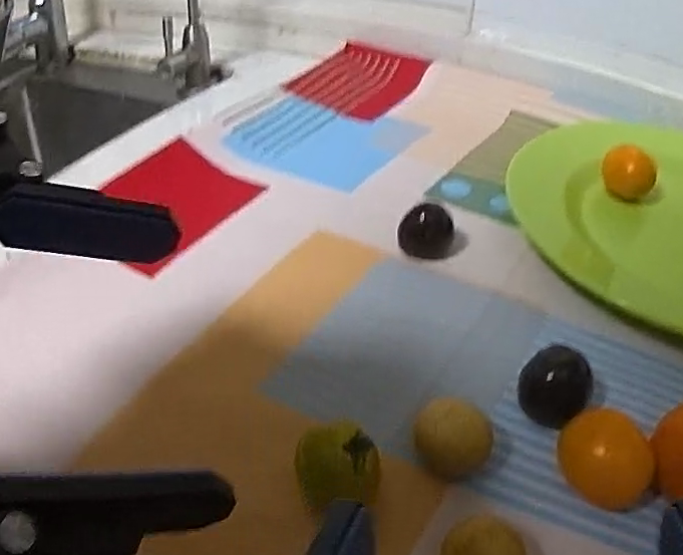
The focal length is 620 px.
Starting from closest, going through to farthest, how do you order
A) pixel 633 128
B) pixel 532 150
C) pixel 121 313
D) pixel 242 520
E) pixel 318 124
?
pixel 242 520 → pixel 121 313 → pixel 532 150 → pixel 633 128 → pixel 318 124

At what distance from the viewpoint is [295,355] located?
251mm

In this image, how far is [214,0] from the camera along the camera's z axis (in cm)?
58.1

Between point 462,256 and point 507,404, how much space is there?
9.4 centimetres

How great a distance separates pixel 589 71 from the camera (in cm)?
40.5

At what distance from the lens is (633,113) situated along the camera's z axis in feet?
1.304

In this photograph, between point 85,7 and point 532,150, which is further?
point 85,7

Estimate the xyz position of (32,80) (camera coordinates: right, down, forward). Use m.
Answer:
(-0.380, -0.233, 0.645)

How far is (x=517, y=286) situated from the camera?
0.913 feet

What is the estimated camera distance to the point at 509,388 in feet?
0.755

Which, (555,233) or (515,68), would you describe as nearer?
(555,233)

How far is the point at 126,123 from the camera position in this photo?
554 millimetres

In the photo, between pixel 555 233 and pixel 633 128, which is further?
pixel 633 128

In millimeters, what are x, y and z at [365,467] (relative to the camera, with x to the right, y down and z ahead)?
(6, 58, 184)

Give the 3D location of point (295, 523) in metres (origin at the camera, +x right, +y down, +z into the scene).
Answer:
(-0.018, 0.079, 0.192)

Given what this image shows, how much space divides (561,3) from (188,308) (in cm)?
33.5

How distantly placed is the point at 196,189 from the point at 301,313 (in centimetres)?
12.9

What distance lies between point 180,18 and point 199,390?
0.507m

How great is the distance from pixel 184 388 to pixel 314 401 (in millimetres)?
55

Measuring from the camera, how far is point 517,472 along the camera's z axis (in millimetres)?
201

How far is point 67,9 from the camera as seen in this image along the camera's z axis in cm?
72.3

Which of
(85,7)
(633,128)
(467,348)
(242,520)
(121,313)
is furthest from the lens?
(85,7)

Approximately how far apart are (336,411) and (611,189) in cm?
20.9
